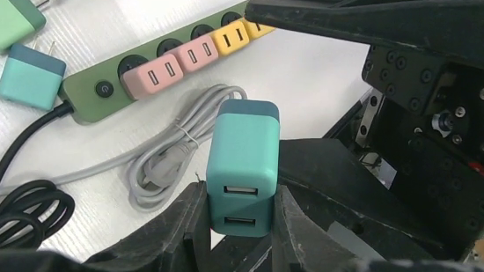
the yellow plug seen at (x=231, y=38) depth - 34.4cm
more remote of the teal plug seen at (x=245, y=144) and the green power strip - the green power strip
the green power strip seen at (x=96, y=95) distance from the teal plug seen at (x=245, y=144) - 23.4cm
